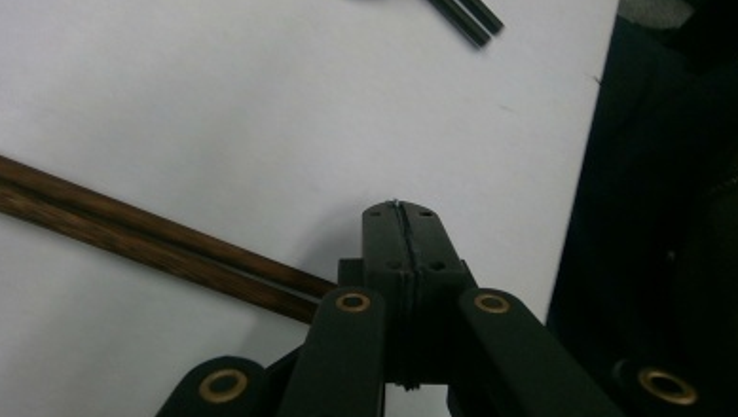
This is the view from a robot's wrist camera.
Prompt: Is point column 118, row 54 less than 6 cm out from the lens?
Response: No

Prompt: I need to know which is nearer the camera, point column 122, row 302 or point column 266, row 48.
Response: Point column 122, row 302

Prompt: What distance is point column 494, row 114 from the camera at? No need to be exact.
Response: Approximately 14 cm

